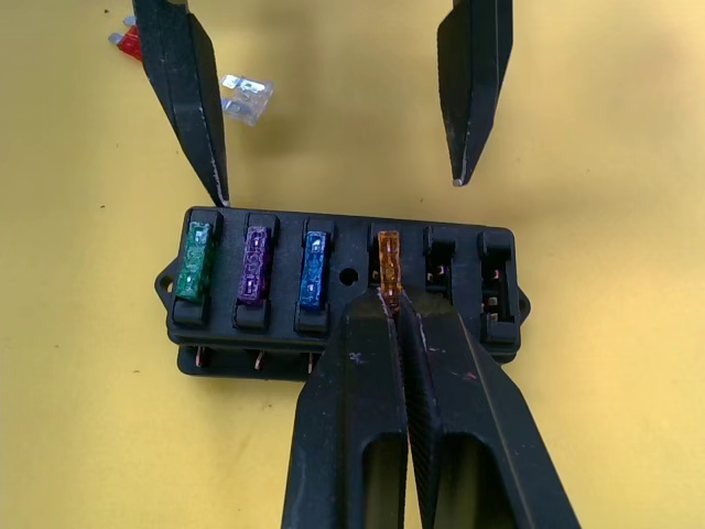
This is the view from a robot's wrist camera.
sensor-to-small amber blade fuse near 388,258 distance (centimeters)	11
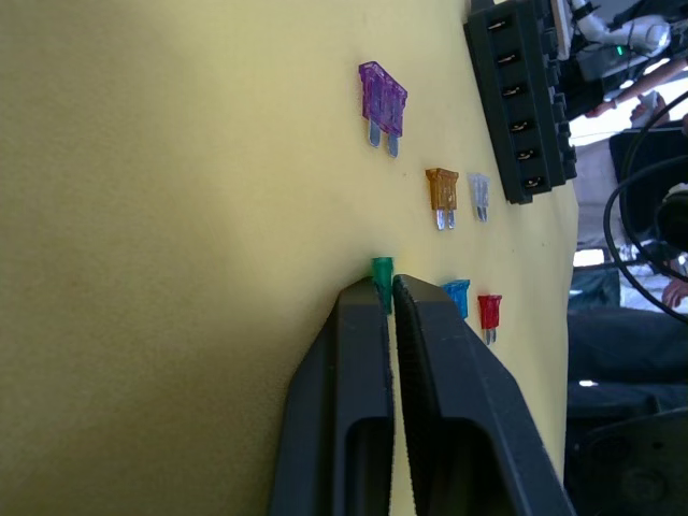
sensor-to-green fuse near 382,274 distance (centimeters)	10
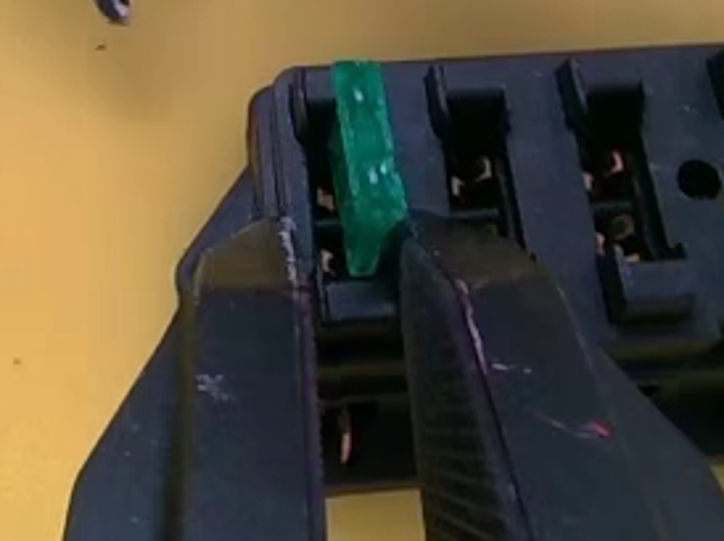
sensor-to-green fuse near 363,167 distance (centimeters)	12
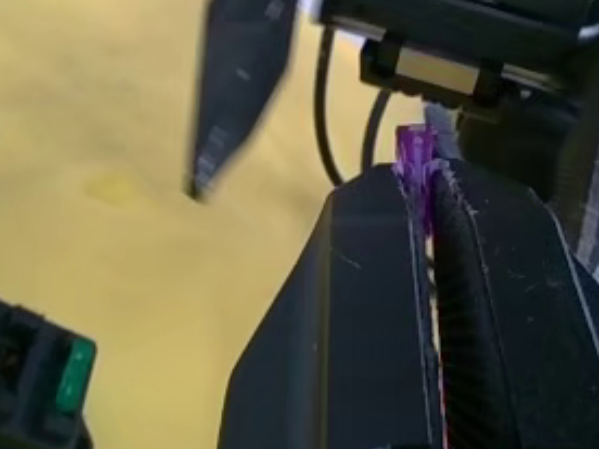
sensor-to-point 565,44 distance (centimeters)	18
